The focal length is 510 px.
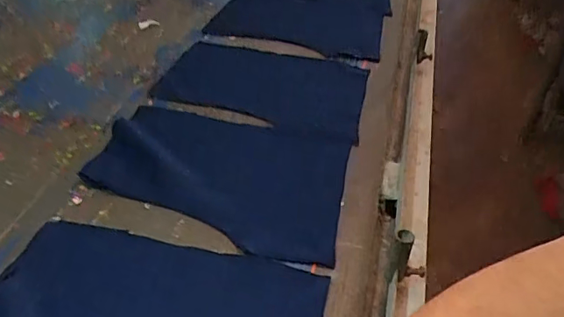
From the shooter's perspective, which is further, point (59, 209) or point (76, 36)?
point (76, 36)

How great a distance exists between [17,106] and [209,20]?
43.7 centimetres

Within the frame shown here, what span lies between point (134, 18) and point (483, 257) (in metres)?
1.828

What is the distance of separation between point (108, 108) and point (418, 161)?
483 mm

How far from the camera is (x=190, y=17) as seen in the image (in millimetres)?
1087

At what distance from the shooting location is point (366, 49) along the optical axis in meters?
1.412

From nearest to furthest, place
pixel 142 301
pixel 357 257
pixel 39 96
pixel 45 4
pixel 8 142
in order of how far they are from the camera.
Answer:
1. pixel 142 301
2. pixel 357 257
3. pixel 8 142
4. pixel 39 96
5. pixel 45 4

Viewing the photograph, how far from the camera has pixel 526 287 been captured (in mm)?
336

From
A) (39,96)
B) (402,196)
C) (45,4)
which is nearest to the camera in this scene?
(402,196)

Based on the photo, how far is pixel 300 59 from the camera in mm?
932

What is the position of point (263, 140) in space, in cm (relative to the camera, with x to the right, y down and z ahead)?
(-2.7, -2.6, 74.3)

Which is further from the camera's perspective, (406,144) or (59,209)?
(406,144)

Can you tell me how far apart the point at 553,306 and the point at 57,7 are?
1.140 m

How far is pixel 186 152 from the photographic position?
704 mm

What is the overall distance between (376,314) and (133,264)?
0.273 m

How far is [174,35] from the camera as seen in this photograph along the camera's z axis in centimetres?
102.2

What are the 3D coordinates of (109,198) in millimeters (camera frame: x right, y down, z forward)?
(-222, 51, 655)

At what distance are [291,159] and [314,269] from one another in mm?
190

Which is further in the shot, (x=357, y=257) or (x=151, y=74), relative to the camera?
(x=151, y=74)

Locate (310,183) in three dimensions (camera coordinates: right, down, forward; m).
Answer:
(0.038, 0.034, 0.690)

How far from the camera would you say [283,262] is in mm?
568

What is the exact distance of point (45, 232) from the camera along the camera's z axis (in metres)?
0.604

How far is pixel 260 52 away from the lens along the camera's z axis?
982 millimetres
